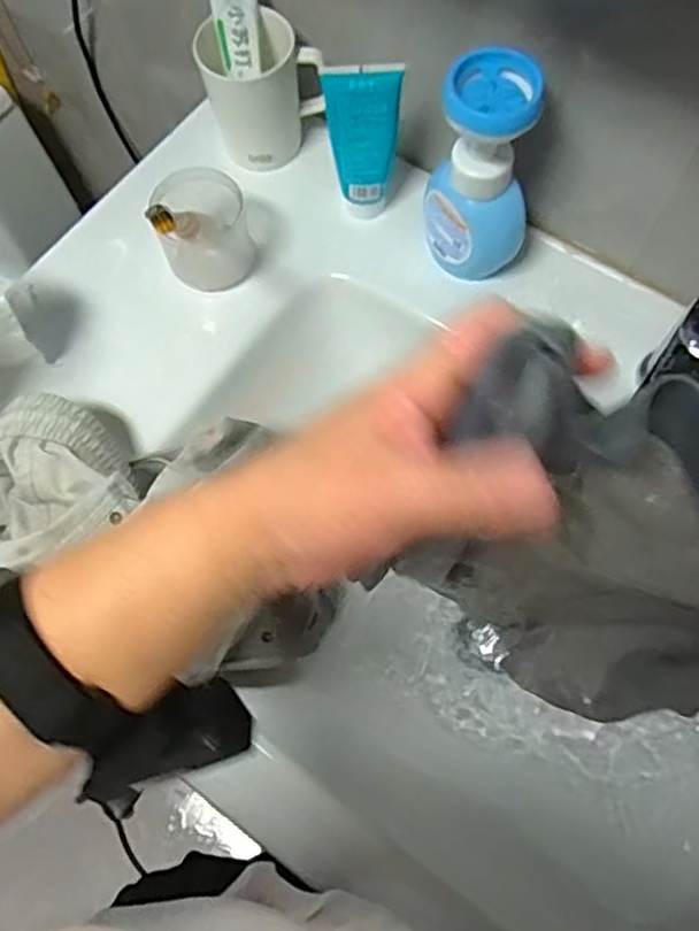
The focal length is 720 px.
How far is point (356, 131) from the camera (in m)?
0.57
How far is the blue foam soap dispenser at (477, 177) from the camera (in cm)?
53.4
